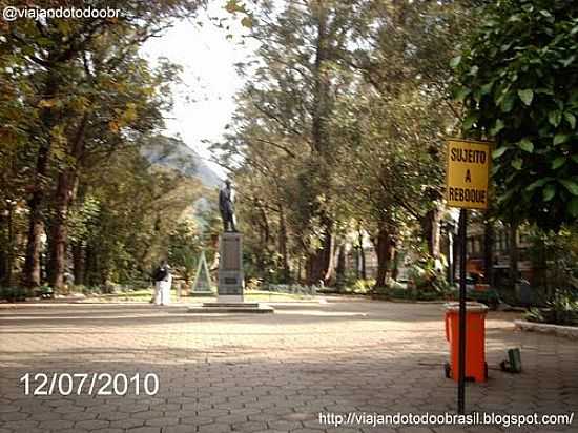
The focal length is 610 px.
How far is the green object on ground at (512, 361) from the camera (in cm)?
721.9
